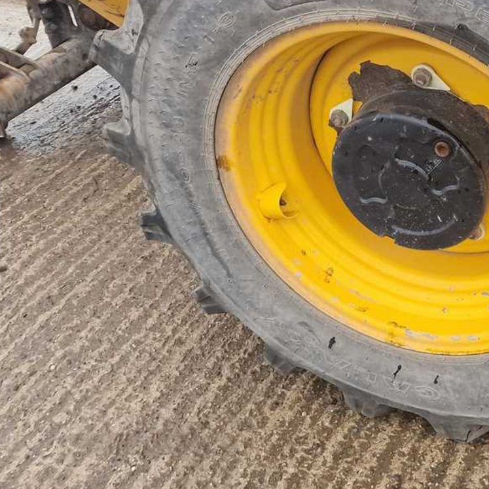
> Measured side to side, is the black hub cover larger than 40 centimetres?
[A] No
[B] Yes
[A] No
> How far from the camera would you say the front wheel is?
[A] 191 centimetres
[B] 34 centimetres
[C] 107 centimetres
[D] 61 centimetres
[A] 191 centimetres
